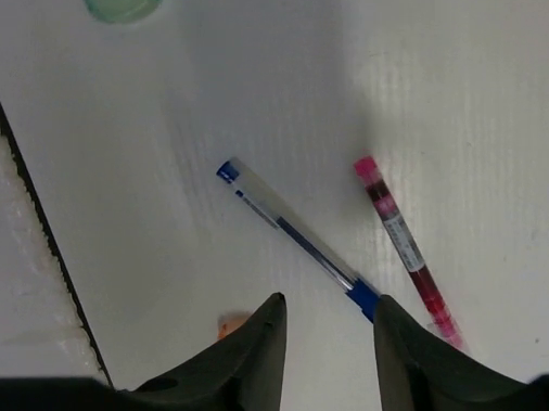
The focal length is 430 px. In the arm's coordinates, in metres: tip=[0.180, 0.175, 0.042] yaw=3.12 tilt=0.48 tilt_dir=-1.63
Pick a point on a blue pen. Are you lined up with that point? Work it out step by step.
Blue pen: pixel (297, 238)
Going straight down, the gripper lands at: (328, 239)
Error right in the image ≈ -0.015 m
Error up in the image ≈ 0.003 m
Image right, in the arm's axes = (cos(yaw), sin(yaw)) = (cos(3.12), sin(3.12)) = (-1.000, 0.022)
Image up, in the arm's axes = (-sin(yaw), cos(yaw)) = (-0.022, -1.000)
Move = error right × image right + error up × image up = -0.015 × (-1.000, 0.022) + 0.003 × (-0.022, -1.000) = (0.015, -0.003) m
Target = tip + move = (0.180, 0.175) + (0.015, -0.003) = (0.195, 0.172) m
Length of the move = √(0.015² + (-0.003)²) = 0.015 m
Lined up (within 0.02 m)? 0.015 < 0.02, so yes
